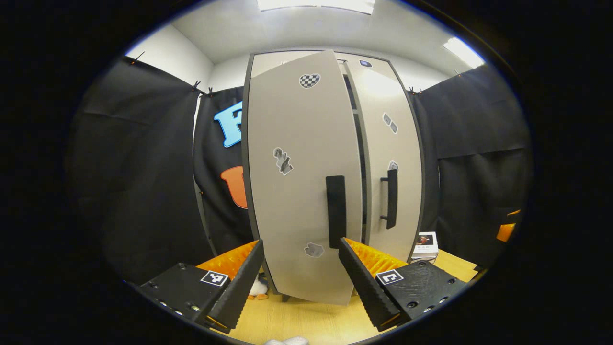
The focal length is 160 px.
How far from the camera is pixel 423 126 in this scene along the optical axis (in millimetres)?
868

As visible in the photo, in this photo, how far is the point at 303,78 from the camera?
0.270 metres

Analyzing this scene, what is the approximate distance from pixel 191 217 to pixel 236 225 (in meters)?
0.330

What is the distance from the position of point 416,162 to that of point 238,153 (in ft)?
3.143

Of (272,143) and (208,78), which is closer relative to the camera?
(272,143)

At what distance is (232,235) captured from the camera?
0.929 metres

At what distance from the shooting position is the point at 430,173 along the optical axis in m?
0.867

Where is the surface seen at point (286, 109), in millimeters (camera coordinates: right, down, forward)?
(-39, -153, 286)

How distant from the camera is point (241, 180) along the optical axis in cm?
91.8

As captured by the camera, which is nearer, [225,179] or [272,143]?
[272,143]

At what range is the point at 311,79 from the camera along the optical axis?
263 mm

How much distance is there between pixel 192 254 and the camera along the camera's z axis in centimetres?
63.4

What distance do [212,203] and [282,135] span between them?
0.895 m

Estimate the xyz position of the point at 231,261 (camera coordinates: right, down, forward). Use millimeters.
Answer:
(-58, 78, 91)

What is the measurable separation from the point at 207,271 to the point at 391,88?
50.7cm

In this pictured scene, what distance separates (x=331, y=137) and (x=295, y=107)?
106 mm

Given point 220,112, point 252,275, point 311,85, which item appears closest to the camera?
point 252,275

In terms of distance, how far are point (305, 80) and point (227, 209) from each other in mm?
976

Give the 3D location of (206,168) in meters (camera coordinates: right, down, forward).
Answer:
(-0.679, -0.044, 0.888)

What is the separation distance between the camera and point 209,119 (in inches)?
34.59

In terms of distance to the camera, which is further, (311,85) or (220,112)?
(220,112)

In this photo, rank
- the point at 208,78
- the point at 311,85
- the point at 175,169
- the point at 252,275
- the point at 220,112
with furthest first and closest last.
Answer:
the point at 208,78 > the point at 220,112 > the point at 175,169 > the point at 311,85 > the point at 252,275

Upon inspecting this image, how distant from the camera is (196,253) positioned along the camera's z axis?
669mm
